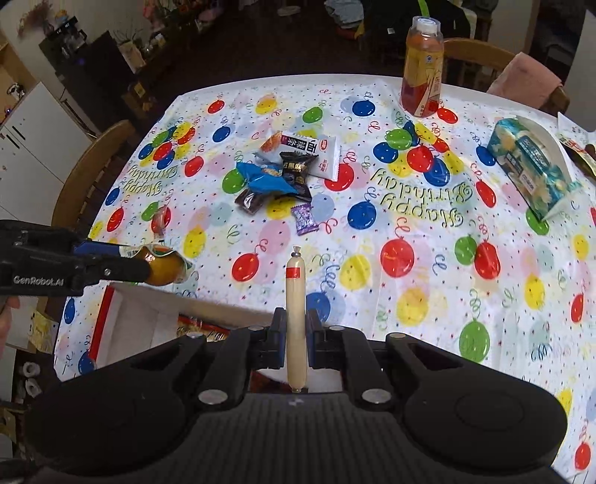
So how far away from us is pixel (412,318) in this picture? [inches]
11.7 inches
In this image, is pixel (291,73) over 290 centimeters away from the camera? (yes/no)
no
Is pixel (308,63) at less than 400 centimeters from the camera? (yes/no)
yes
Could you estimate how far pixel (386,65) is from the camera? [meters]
1.641 meters
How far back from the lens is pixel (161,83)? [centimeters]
216.7 centimeters
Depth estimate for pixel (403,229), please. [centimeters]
34.6 centimeters
